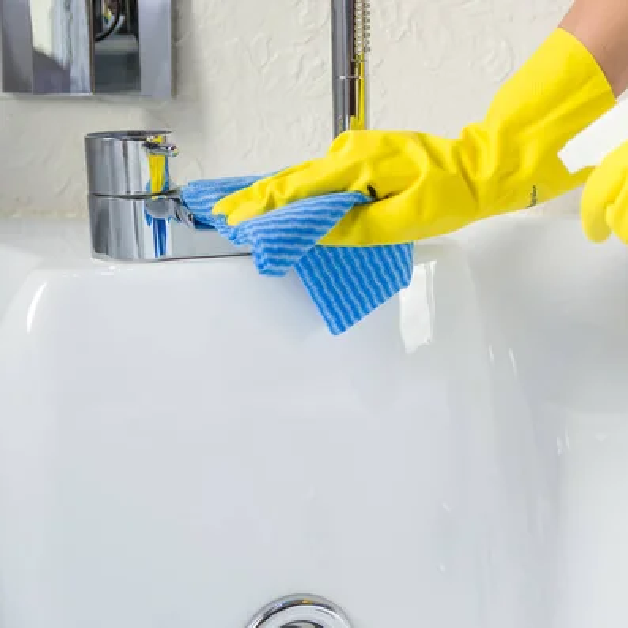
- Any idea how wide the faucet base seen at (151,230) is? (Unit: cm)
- About 4.2 centimetres across.
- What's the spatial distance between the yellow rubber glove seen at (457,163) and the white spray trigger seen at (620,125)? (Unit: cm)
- Best guess: 20.1 centimetres.
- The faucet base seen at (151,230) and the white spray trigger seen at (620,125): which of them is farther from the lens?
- That would be the faucet base.
